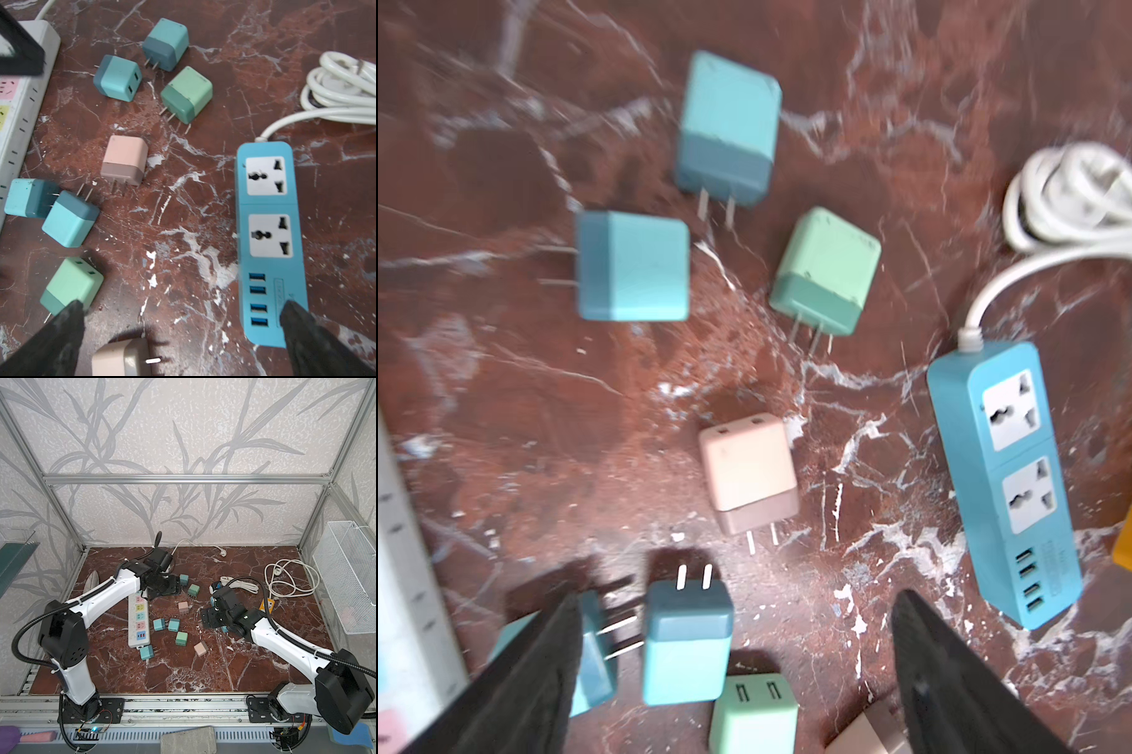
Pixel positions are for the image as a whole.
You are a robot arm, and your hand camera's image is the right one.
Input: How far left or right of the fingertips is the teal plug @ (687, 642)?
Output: Laterally, the teal plug @ (687, 642) lies away from the gripper tips by 2.3 cm to the left.
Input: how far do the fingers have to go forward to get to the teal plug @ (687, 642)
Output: For the fingertips to be even with the teal plug @ (687, 642), the arm must advance 6.2 cm.
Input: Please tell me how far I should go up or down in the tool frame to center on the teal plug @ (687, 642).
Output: The up/down offset of the teal plug @ (687, 642) from the tool axis, in the gripper's own frame, is 10.7 cm down.
